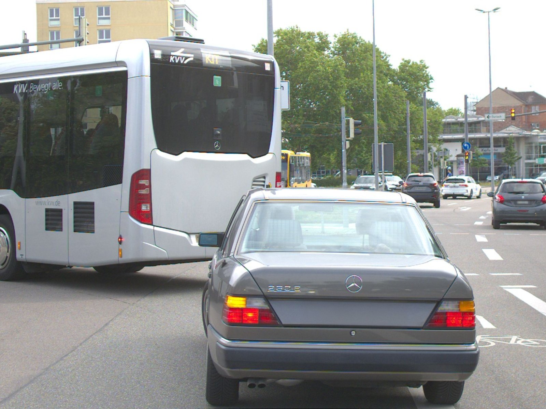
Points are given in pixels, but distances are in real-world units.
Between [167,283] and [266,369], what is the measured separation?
10.1 meters

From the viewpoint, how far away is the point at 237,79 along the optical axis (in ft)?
49.2

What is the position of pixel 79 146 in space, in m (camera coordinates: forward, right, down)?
(15.59, -2.57, -0.77)

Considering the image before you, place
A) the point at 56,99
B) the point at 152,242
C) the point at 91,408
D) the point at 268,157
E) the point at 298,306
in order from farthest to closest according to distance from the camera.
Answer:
the point at 56,99 → the point at 268,157 → the point at 152,242 → the point at 91,408 → the point at 298,306

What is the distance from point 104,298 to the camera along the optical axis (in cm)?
1431

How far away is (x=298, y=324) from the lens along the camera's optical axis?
6585 mm

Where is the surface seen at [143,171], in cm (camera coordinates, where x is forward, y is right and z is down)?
(1425, -157, -39)

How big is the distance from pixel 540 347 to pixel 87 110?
10.4 metres

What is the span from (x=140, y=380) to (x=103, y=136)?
30.3 ft

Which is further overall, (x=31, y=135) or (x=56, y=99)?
(x=56, y=99)

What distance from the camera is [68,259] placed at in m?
15.5

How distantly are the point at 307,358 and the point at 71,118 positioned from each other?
1356 cm

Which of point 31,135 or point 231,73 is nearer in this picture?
point 231,73

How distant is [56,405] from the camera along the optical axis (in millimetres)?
7848

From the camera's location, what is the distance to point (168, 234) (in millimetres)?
14271

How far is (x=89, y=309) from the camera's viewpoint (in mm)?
13145

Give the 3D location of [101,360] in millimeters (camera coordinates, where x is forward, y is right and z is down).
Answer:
(9731, -1423, 1289)

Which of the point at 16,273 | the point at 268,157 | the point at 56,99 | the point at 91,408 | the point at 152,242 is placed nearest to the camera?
the point at 91,408

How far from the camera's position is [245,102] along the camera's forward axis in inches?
594

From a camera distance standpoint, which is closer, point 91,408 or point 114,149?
point 91,408

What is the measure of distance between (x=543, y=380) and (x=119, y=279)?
9.06m

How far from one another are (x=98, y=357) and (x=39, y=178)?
670 cm

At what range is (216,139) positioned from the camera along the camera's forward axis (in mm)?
14837
